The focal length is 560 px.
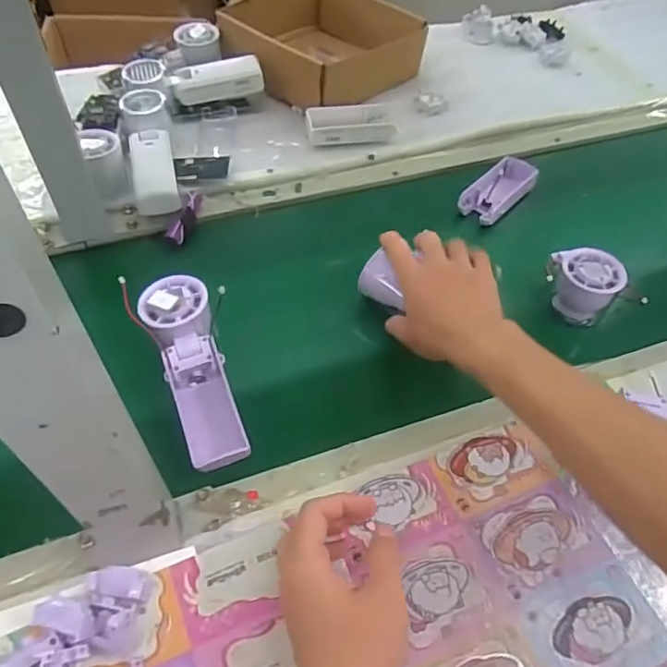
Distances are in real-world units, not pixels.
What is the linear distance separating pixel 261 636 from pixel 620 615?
244 millimetres

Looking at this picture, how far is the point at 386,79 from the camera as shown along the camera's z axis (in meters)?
0.778

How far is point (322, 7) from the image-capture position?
0.844 meters

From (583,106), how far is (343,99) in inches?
12.91

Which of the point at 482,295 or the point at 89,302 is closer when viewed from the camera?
the point at 482,295

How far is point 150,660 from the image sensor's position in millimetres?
350

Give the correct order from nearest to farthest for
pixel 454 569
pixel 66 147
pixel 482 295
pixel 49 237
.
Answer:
1. pixel 454 569
2. pixel 482 295
3. pixel 66 147
4. pixel 49 237

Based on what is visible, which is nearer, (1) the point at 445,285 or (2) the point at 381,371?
(1) the point at 445,285

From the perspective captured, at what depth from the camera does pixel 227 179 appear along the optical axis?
634 mm

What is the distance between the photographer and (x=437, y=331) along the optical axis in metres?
0.429

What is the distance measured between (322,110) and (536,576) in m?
0.550

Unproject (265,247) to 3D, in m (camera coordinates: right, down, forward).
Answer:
(-0.072, -0.092, 0.599)

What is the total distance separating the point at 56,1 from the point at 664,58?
4.888 ft

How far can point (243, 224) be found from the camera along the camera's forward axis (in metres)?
0.608

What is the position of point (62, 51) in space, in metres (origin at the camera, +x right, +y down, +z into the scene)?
(-0.542, -0.564, 1.124)

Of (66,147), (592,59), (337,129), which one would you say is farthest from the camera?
(592,59)

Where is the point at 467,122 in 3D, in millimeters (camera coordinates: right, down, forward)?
(173, -272, 725)

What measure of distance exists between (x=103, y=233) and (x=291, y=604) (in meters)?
0.420

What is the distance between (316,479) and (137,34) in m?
1.138

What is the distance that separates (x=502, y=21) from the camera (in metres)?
0.870

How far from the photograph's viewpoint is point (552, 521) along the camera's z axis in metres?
0.421

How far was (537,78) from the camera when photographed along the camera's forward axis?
0.796 metres

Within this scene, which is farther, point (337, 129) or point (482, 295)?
point (337, 129)
